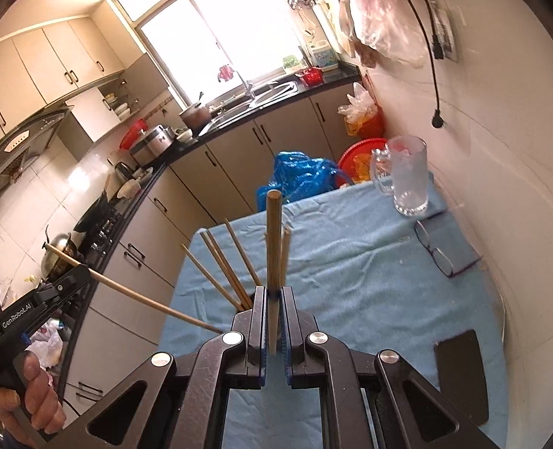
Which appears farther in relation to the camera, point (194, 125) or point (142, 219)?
point (194, 125)

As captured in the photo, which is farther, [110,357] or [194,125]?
[194,125]

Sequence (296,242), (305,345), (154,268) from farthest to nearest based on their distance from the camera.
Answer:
(154,268), (296,242), (305,345)

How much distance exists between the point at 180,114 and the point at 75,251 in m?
1.27

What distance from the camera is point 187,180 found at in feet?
5.34

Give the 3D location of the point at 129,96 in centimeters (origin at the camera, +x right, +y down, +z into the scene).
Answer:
(-131.4, -118.2, 152.6)

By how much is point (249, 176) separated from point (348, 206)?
117.3 centimetres

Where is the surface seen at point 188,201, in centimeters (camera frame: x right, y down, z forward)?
(-67.2, -18.0, 165.8)

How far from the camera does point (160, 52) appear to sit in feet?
4.52

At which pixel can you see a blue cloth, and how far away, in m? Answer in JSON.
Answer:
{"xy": [348, 274], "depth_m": 0.405}

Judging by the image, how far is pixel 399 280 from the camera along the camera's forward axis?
35.1 centimetres

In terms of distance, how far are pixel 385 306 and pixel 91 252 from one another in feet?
4.64

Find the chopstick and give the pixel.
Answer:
(142,298)

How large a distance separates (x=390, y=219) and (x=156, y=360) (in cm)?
48.5

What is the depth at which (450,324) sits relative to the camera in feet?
0.84

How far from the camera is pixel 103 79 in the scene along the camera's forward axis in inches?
45.48

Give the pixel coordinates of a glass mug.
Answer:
[408,177]

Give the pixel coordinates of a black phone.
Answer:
(460, 371)

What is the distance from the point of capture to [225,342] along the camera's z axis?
2.88 inches

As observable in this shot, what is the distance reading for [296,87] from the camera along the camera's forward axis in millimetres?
1287

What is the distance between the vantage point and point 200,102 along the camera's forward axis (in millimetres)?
1551
